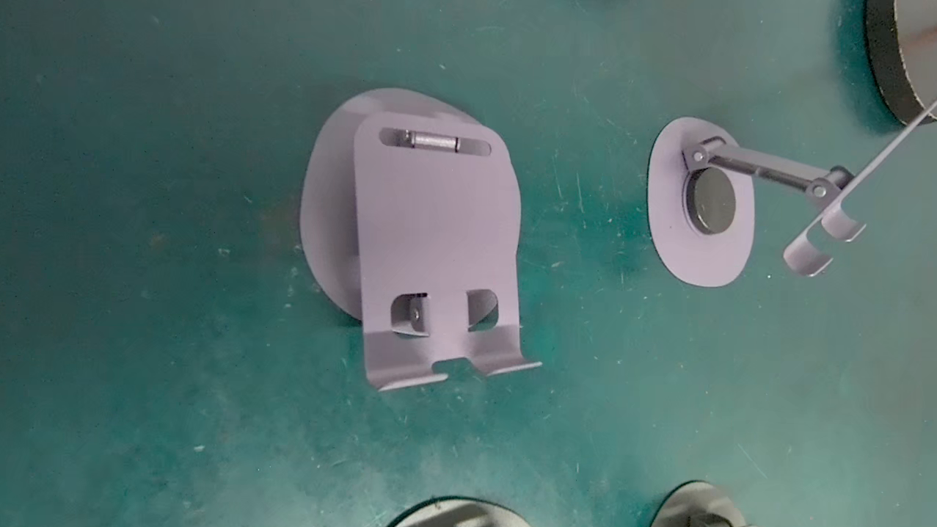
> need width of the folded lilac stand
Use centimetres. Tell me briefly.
Around 7.7cm, I'd say.
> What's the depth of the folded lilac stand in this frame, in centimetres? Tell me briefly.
I'd say 16.7cm.
